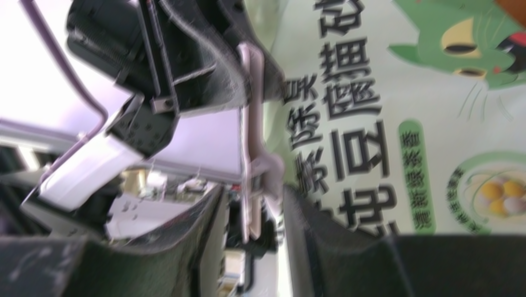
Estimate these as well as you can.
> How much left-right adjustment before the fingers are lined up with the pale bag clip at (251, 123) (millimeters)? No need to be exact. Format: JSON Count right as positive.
{"right_mm": -2}
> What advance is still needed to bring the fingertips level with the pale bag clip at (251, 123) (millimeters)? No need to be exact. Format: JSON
{"value_mm": 18}
